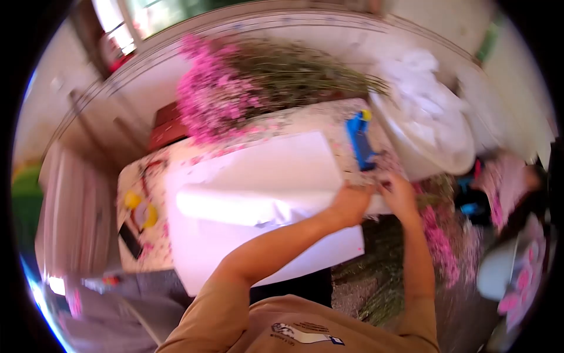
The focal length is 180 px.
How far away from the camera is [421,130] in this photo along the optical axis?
0.629m

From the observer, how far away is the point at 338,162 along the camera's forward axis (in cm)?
60.1

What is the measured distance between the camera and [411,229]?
1.065ft

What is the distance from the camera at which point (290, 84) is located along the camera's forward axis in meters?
0.594

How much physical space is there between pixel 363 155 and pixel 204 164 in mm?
539

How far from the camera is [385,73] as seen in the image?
2.686 feet

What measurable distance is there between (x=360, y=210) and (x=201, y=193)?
45.5 cm

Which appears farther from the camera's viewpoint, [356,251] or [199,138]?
[199,138]

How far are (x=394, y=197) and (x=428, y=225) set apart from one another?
933 millimetres

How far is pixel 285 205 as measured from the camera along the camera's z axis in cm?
41.6

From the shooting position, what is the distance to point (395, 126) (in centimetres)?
63.8

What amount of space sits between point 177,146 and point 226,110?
0.852ft

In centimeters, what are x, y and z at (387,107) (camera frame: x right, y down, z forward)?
(43.3, -33.5, 65.8)

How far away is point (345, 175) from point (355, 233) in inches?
7.60

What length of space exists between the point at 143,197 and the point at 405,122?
1.134 metres

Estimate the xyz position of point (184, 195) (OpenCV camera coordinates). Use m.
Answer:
(-0.343, 0.038, 0.530)

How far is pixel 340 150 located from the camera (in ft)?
2.053

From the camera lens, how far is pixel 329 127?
2.133ft

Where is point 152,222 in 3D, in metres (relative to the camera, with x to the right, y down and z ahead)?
(-0.500, 0.141, 0.515)
